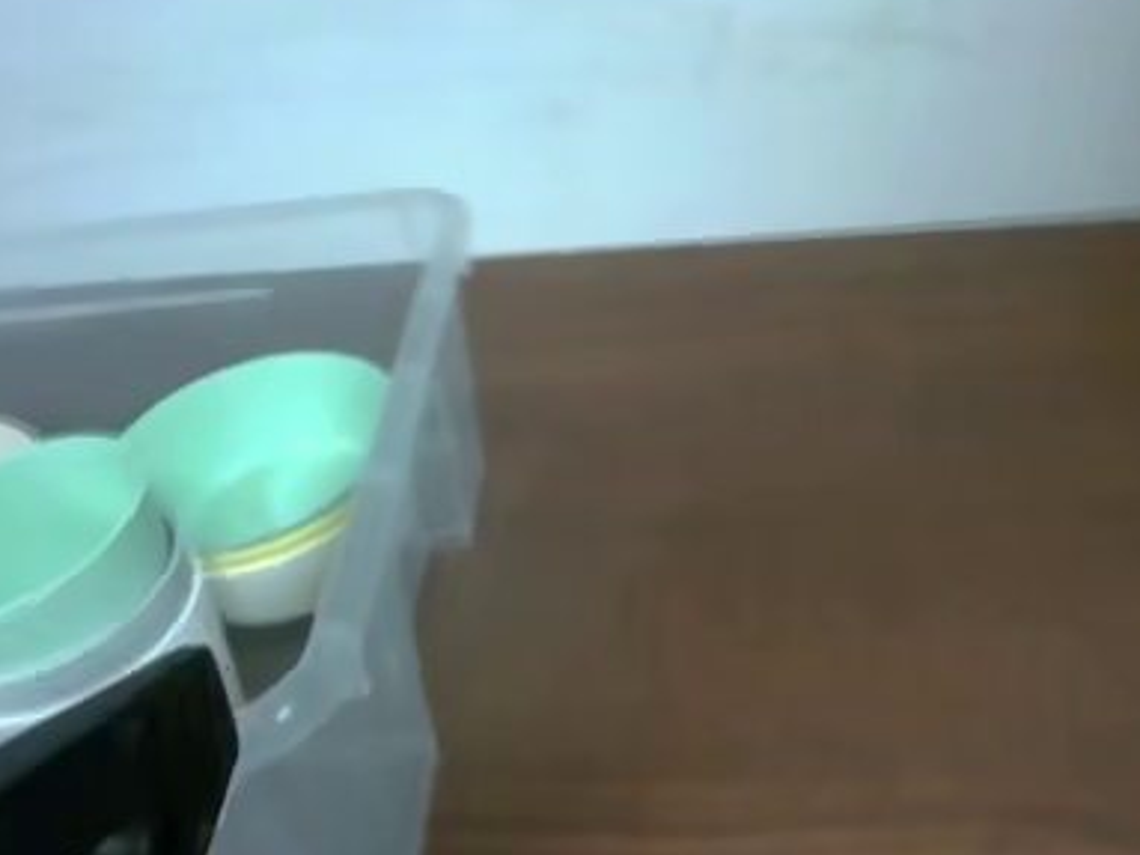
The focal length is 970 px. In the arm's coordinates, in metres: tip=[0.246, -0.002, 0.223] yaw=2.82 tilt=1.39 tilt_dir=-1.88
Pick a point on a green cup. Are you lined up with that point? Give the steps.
Green cup: at (19, 561)
Spot straight below the gripper: below the picture
Error right in the picture ≈ -0.222 m
Error up in the picture ≈ 0.147 m
Picture right, in the arm's axes = (cos(yaw), sin(yaw)) = (cos(2.82), sin(2.82)) = (-0.949, 0.316)
Picture up, in the arm's axes = (-sin(yaw), cos(yaw)) = (-0.316, -0.949)
Move = error right × picture right + error up × picture up = -0.222 × (-0.949, 0.316) + 0.147 × (-0.316, -0.949) = (0.164, -0.210) m
Target = tip + move = (0.246, -0.002) + (0.164, -0.210) = (0.410, -0.212) m
Length of the move = √(0.164² + (-0.210)²) = 0.266 m
Lined up (within 0.02 m)? 0.266 ≥ 0.02, so no
